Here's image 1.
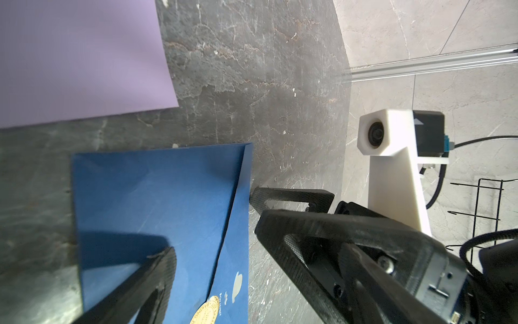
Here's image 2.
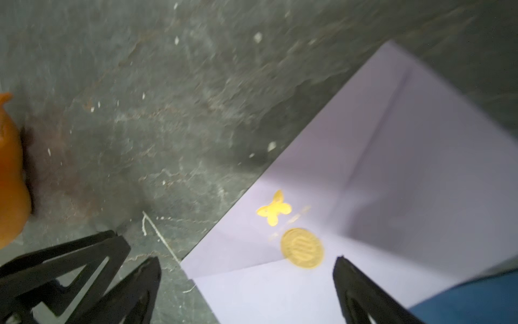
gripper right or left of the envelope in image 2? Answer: left
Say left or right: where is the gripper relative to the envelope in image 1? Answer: right
